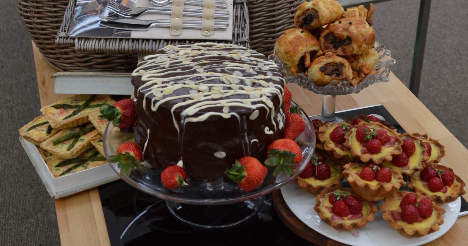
- For a two-finger grasp, how wide is the chocolate cake?
- about 19.2 cm
- please estimate depth for the glass cake stand seen at (x=206, y=193)
- about 99.0 cm
- I want to know how far the white serving tray seen at (x=70, y=179) is from the camera.
- about 110.3 cm
- how long is the silver knife seen at (x=154, y=25)
- about 20.6 cm
